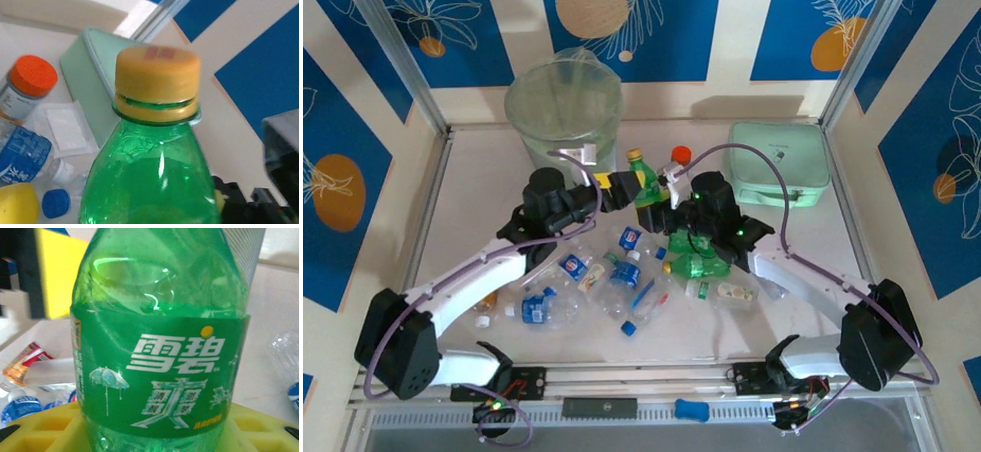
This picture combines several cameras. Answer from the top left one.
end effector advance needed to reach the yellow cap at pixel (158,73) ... 1.1 cm
